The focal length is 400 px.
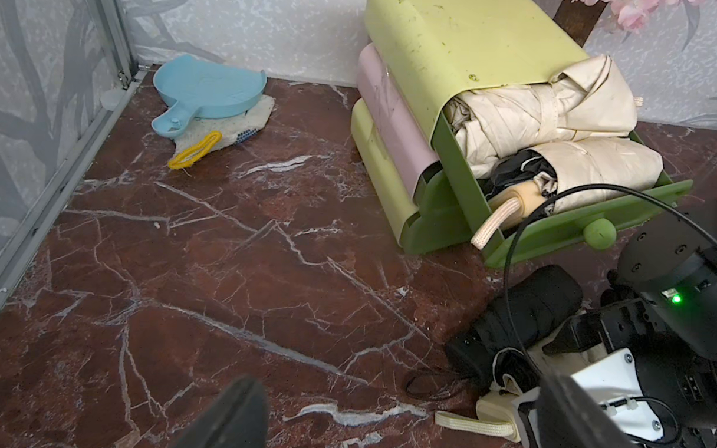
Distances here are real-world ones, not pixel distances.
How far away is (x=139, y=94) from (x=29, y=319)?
0.318 metres

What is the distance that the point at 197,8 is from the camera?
23.79 inches

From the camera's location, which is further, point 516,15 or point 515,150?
point 516,15

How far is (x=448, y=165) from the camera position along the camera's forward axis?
1.073 ft

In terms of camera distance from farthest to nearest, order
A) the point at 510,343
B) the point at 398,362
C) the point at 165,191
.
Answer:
the point at 165,191 > the point at 398,362 > the point at 510,343

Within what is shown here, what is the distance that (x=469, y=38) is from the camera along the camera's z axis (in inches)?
13.60

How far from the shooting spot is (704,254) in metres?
0.179

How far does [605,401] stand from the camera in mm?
269

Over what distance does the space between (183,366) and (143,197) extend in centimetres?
19.9

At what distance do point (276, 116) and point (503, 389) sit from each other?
1.475 feet

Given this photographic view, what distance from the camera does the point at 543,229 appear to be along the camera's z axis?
285 mm

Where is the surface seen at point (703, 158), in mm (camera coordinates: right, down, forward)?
(646, -114, 666)

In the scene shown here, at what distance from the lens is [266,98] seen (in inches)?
24.06

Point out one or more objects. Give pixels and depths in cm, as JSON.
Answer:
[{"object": "pink drawer", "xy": [392, 120], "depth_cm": 41.2}, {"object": "black umbrella", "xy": [529, 309], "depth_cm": 39.9}]

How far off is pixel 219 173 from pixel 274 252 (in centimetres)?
13.4

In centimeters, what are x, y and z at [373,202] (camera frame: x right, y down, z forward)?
(2.2, -2.9, 52.1)

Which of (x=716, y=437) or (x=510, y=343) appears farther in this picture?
(x=510, y=343)

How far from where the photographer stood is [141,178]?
1.648 feet
